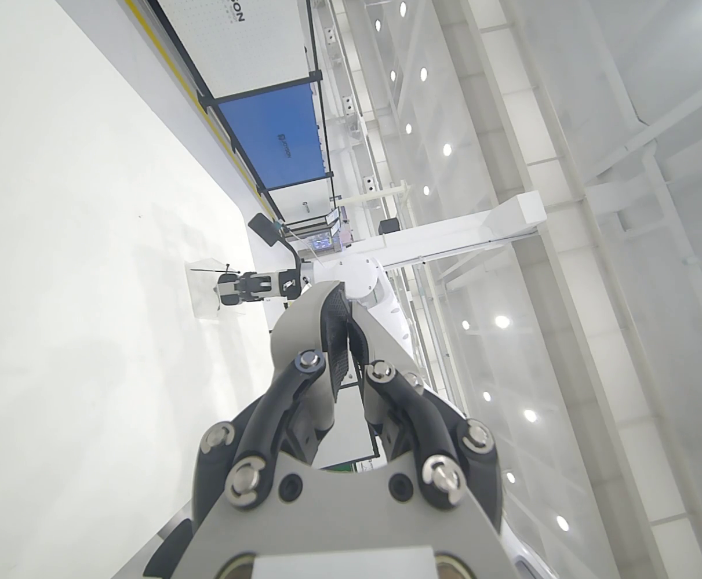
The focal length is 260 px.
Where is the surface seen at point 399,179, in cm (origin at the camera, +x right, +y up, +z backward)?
(80.7, 188.8, -443.2)

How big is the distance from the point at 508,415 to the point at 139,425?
4.350 metres

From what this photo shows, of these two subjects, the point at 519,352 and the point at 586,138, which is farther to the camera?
the point at 519,352

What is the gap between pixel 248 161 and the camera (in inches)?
85.76

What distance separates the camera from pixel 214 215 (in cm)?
57.4

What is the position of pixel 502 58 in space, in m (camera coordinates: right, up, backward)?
(1.441, 2.221, -2.504)

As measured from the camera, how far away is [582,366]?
100.12 inches

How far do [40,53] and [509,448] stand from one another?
4905mm

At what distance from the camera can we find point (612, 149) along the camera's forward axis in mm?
2046

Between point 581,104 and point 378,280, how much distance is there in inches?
115.24

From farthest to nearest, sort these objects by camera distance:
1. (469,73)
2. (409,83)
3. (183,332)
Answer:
1. (409,83)
2. (469,73)
3. (183,332)

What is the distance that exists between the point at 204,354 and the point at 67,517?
24.7 centimetres

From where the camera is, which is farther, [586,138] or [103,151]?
[586,138]

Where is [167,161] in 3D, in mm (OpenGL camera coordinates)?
(-307, 212, -409)

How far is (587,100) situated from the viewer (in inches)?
83.48

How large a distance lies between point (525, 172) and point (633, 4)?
1.080m

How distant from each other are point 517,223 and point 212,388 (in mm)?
2583

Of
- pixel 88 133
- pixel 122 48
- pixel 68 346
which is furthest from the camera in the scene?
pixel 122 48

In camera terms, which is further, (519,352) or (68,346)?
(519,352)

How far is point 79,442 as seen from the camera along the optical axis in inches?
8.19

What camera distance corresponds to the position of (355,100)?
13.587ft

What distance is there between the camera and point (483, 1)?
2.580 metres

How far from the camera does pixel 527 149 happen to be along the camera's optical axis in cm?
239.3
